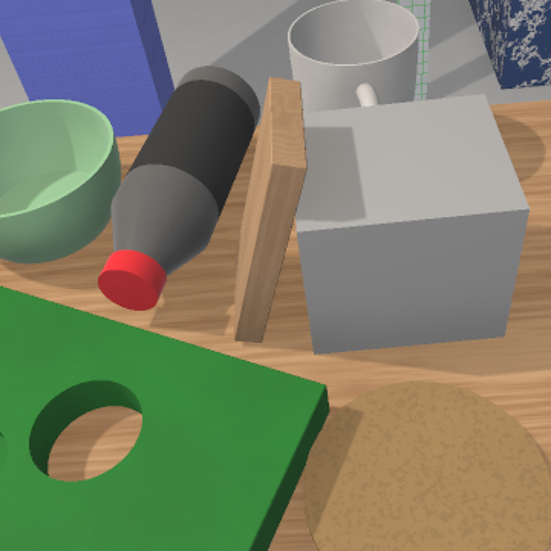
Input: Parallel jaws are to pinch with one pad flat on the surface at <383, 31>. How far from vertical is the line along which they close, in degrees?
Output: 88 deg
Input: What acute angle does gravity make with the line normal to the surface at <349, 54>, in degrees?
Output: 87 deg
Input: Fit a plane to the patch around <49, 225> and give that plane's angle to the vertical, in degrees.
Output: 7 deg
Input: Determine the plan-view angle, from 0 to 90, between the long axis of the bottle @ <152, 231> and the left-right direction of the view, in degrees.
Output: 77 deg
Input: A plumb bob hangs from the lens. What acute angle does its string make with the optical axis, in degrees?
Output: 43 deg
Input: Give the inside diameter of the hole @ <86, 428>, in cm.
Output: 4.8 centimeters
